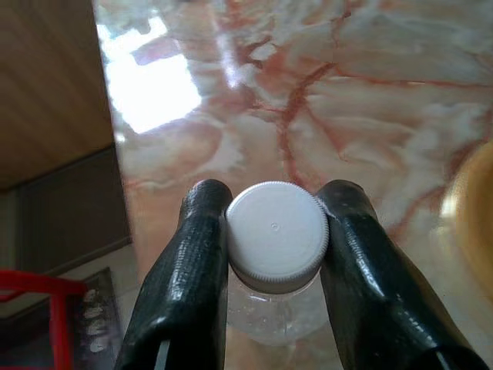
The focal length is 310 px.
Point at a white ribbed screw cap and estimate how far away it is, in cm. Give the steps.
Pixel: (278, 227)
Endpoints: (275, 181), (281, 293)
Size in the image = √((281 − 275)² + (293 − 181)²) = 112 px
True size ≈ 3.1 cm
Depth = focal length × true size / size in the image = 310 × 3.1 / 112 = 8.6 cm
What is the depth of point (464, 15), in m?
0.311
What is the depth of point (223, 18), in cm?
37.8
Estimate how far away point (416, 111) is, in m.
0.257
